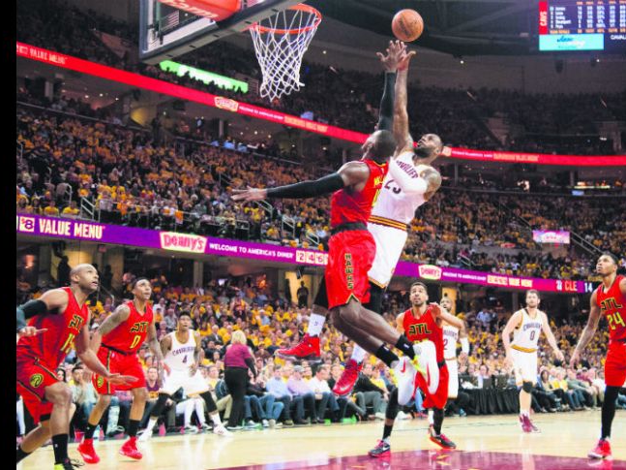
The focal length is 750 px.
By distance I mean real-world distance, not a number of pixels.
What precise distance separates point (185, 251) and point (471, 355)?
31.2ft

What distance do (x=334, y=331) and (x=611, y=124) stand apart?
25.1 m

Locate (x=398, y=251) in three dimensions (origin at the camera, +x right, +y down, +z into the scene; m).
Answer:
(0.85, 0.16, 7.48)

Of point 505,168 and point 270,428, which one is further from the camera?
point 505,168

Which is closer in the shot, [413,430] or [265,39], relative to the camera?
[413,430]

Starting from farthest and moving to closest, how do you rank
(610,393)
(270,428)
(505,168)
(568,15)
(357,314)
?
(505,168) > (568,15) > (270,428) > (610,393) > (357,314)

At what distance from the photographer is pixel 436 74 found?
128 ft

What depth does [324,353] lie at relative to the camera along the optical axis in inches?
677

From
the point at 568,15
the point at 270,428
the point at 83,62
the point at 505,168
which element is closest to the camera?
the point at 270,428

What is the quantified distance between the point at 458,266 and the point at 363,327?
23821 mm

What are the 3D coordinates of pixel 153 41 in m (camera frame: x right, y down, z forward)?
(-2.08, -2.52, 9.86)

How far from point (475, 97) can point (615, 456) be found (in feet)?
105

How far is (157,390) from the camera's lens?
13.1 metres

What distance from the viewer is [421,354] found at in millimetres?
7214

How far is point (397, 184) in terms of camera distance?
24.3 feet

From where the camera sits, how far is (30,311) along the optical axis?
20.6 feet

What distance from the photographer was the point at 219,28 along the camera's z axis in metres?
8.84

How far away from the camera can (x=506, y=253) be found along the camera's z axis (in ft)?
112

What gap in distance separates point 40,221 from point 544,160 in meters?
25.3

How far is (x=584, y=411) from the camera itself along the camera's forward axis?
1996 centimetres

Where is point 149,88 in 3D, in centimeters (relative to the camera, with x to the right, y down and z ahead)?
(-546, -488, 2534)

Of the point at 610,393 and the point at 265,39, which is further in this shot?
the point at 265,39

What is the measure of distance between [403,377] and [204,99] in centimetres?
2046
